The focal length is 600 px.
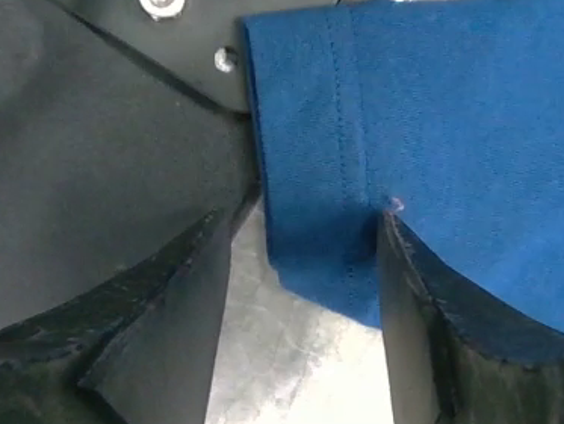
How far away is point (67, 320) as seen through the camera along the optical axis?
8.6cm

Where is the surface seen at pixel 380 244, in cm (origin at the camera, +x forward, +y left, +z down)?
(14.2, -2.4, 0.8)

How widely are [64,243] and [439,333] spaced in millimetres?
108

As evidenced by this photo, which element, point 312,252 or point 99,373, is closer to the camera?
point 99,373

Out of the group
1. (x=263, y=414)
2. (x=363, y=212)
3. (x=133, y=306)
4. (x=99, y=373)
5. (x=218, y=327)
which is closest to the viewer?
(x=99, y=373)

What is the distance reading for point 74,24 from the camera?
5.57 inches

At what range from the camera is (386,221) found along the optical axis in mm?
136

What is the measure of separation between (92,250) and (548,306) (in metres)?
0.137

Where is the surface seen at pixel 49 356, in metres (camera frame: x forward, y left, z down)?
(0.064, 0.024, 0.015)

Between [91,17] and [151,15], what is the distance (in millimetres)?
14

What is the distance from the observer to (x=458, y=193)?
0.167m

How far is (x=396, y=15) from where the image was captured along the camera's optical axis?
15.1 centimetres

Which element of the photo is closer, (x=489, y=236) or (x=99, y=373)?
(x=99, y=373)

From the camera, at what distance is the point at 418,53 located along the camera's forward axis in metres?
0.155

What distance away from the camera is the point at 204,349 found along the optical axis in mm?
123

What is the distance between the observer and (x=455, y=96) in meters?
0.160

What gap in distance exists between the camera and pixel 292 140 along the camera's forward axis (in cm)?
15.2

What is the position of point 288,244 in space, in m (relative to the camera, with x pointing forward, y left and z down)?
(0.161, -0.002, 0.008)

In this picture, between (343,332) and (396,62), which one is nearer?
(396,62)

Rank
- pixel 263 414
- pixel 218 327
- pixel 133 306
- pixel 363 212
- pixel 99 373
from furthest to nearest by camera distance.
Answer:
pixel 263 414 > pixel 363 212 > pixel 218 327 > pixel 133 306 > pixel 99 373

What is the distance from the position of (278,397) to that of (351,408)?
23 mm

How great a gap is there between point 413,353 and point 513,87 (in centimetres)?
10.6
